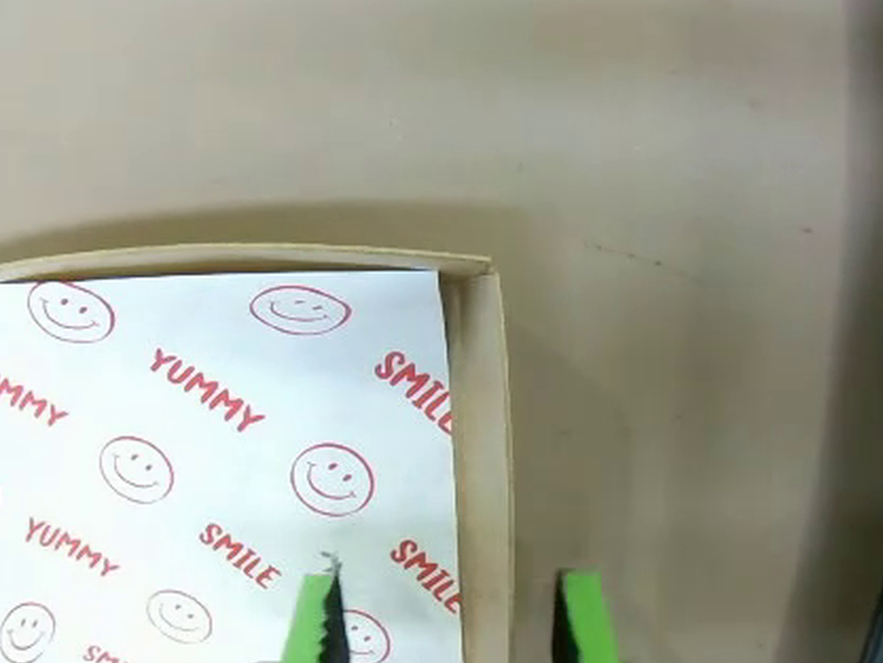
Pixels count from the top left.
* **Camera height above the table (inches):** 6
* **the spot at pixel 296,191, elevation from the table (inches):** 0
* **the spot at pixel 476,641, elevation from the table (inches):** 0
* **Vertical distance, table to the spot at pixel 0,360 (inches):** 1
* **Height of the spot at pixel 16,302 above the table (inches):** 1
